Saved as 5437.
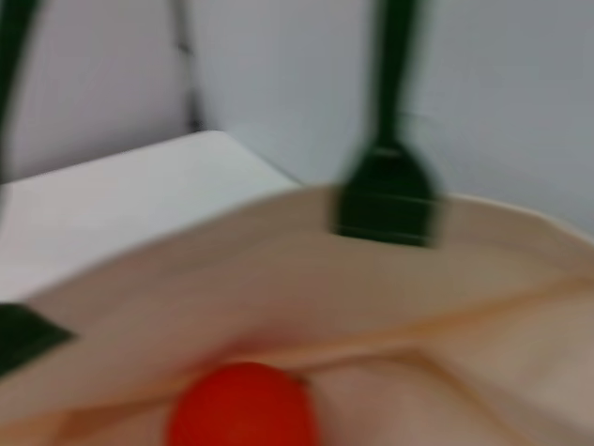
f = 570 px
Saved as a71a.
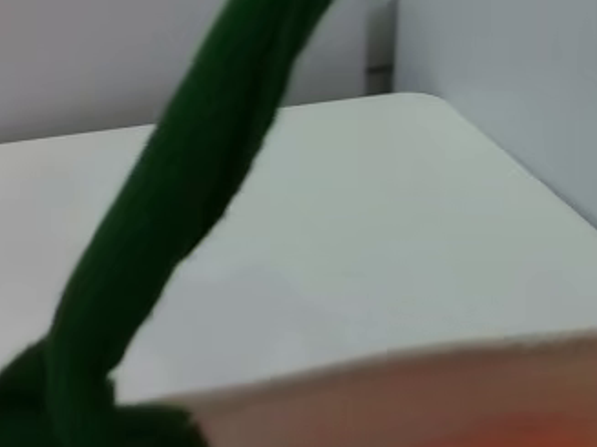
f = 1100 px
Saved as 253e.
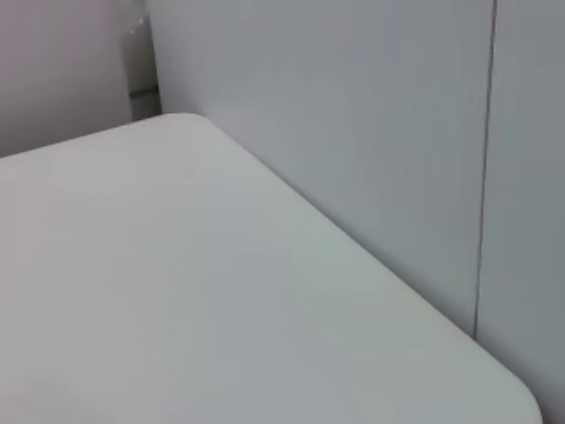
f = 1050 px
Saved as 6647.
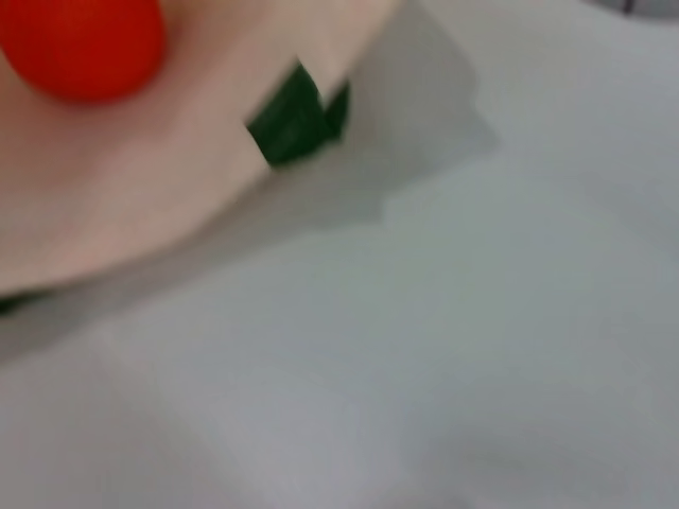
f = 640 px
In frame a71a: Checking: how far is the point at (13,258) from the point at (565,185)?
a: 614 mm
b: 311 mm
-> b
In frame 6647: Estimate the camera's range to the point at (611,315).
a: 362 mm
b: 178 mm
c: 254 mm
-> c
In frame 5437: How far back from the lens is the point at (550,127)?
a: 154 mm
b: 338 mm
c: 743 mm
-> b
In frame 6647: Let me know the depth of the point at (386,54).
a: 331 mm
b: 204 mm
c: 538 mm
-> a
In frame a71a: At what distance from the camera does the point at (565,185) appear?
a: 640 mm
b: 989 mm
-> a
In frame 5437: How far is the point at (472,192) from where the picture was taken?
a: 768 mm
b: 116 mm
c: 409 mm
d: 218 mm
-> c
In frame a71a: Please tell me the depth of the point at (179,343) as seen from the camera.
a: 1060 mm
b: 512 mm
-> b
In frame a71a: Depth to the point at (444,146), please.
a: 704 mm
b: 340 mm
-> a
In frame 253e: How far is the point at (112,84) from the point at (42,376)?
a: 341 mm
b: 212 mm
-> a
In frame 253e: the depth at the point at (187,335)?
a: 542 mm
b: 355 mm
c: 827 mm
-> a
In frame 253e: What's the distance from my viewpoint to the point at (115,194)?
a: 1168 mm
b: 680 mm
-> b
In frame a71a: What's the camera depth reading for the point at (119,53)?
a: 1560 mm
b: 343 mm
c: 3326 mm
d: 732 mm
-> d
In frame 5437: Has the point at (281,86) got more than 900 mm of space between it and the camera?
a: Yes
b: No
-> b
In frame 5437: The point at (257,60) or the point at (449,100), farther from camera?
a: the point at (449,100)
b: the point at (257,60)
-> b
